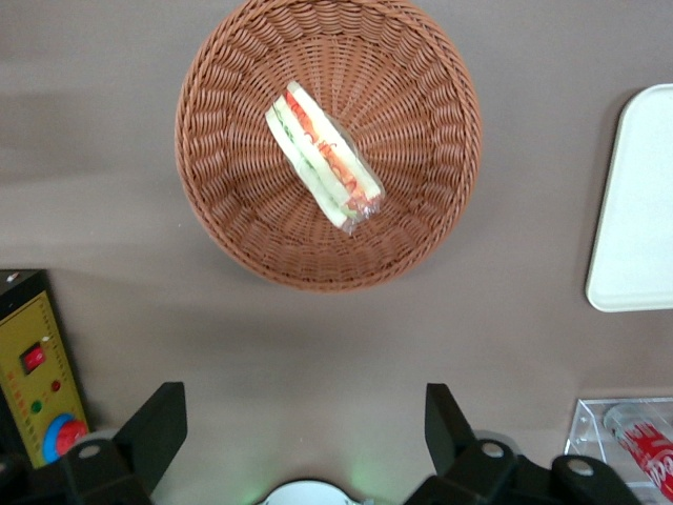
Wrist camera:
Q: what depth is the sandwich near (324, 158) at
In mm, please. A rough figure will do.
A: 352
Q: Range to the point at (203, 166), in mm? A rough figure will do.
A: 409
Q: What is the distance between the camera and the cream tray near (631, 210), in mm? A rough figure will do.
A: 472
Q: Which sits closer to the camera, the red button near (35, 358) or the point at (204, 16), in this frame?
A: point at (204, 16)
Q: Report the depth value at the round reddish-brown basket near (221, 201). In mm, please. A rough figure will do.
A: 428
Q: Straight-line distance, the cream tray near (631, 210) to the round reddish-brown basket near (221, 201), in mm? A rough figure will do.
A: 466
